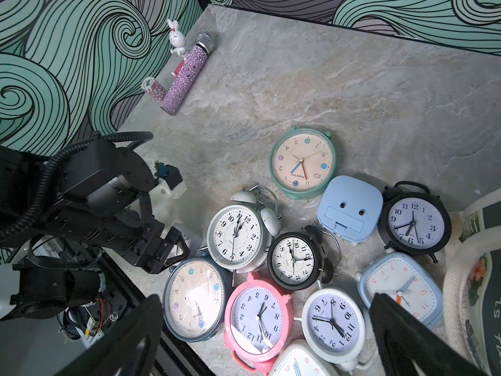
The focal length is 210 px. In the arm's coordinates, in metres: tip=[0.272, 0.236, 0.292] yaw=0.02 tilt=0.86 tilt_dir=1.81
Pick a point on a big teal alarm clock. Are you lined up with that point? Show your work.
Big teal alarm clock: pixel (304, 154)
Where the gripper would land if it went straight down: (305, 284)
Offset right in the image ~ 0.013 m
Offset up in the image ~ 0.208 m
Image right, in the arm's axes = (cos(yaw), sin(yaw)) = (cos(0.02), sin(0.02)) = (1.000, 0.020)
Image up, in the arm's axes = (-sin(yaw), cos(yaw)) = (-0.020, 1.000)
Move = offset right * image right + offset up * image up = 0.013 * (1.000, 0.020) + 0.208 * (-0.020, 1.000) = (0.009, 0.208) m
Target = tip + move = (0.272, 0.236) + (0.009, 0.208) = (0.281, 0.444) m
Distance to move = sqrt(0.009**2 + 0.208**2) = 0.208 m
Lined up (within 0.02 m)? 0.208 >= 0.02, so no
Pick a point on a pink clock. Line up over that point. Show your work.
Pink clock: pixel (258, 315)
Where the gripper would land if it went straight down: (305, 284)
Offset right in the image ~ -0.076 m
Offset up in the image ~ -0.043 m
Image right, in the arm's axes = (cos(yaw), sin(yaw)) = (cos(0.02), sin(0.02)) = (1.000, 0.020)
Image up, in the arm's axes = (-sin(yaw), cos(yaw)) = (-0.020, 1.000)
Move = offset right * image right + offset up * image up = -0.076 * (1.000, 0.020) + (-0.043) * (-0.020, 1.000) = (-0.075, -0.045) m
Target = tip + move = (0.272, 0.236) + (-0.075, -0.045) = (0.197, 0.191) m
Distance to move = sqrt((-0.075)**2 + (-0.045)**2) = 0.087 m
Lined up already (within 0.02 m)? 0.087 >= 0.02, so no
